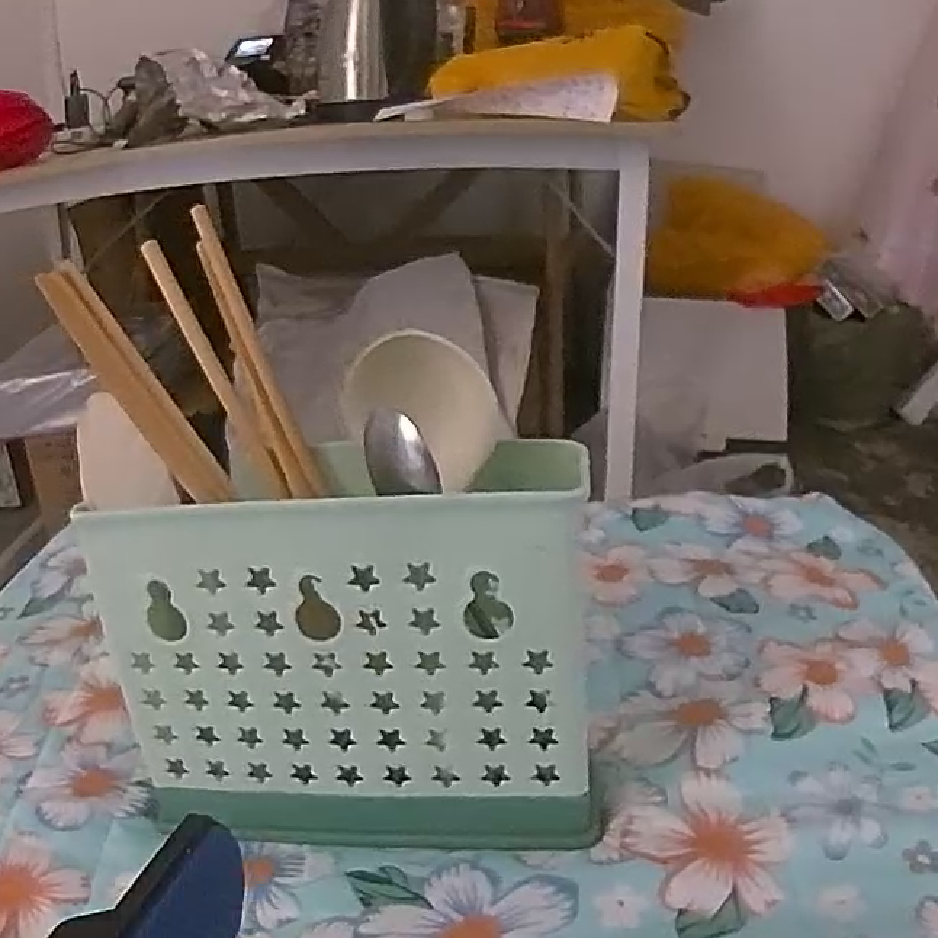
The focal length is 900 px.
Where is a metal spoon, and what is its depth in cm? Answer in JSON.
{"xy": [402, 456], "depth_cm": 26.9}
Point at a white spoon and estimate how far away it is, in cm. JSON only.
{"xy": [124, 461], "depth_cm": 27.9}
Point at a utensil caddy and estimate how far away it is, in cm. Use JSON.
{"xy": [341, 671], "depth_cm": 29.7}
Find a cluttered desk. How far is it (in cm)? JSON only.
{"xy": [233, 170], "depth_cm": 84.3}
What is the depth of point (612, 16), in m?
1.449
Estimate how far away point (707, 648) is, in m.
0.434
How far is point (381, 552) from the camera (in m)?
0.278
